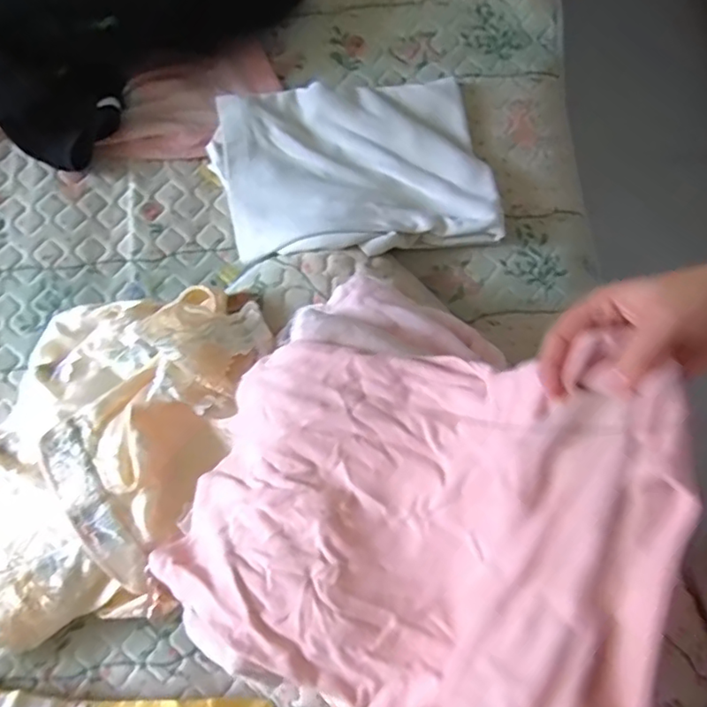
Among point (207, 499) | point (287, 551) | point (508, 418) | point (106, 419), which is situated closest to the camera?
point (508, 418)

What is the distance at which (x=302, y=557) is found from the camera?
0.449 m

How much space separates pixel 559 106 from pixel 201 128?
0.485 meters

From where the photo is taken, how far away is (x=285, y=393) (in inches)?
19.79

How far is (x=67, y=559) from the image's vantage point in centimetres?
55.5

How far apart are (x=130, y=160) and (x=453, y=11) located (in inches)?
19.11

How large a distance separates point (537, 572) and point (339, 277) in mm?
400

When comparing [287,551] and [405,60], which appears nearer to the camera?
[287,551]

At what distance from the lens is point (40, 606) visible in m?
0.564

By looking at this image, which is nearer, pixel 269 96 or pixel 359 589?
pixel 359 589

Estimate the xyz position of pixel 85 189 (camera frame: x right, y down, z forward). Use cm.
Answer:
(-34.7, -21.2, 75.7)

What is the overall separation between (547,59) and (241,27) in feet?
1.389

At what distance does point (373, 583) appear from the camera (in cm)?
43.3

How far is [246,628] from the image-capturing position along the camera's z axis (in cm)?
43.8

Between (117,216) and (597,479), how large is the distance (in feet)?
2.143

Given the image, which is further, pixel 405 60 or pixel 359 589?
pixel 405 60

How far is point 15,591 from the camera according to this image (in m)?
0.562

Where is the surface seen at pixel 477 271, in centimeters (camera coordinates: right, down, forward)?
(15.3, -10.1, 72.2)

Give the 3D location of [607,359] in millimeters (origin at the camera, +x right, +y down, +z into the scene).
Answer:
(153, 3, 352)

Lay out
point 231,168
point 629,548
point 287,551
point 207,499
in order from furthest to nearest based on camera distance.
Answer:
point 231,168 > point 207,499 > point 287,551 > point 629,548

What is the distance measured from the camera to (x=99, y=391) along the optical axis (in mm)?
616

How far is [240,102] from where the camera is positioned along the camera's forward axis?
748 mm

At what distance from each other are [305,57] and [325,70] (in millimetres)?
35
